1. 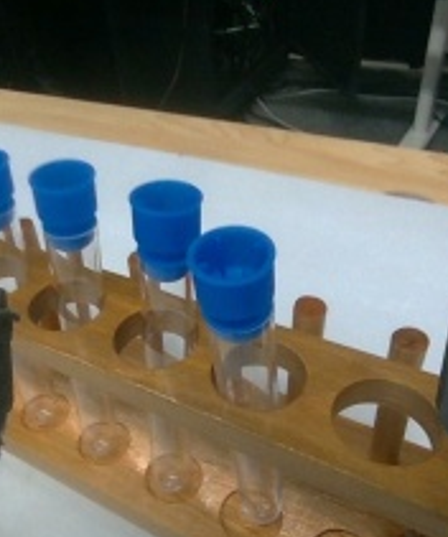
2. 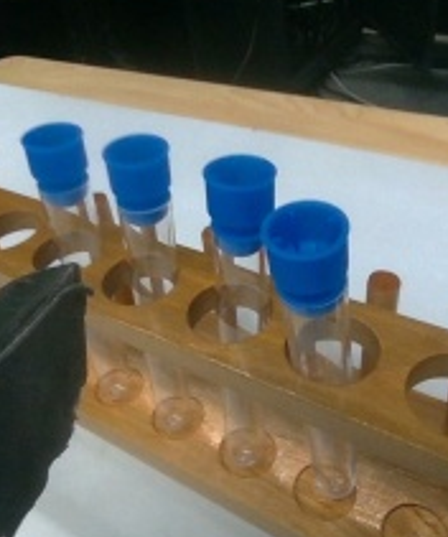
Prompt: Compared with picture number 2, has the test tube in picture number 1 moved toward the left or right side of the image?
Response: left

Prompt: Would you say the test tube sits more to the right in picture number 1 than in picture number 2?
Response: no

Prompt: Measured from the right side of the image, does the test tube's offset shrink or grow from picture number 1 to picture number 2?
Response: shrink

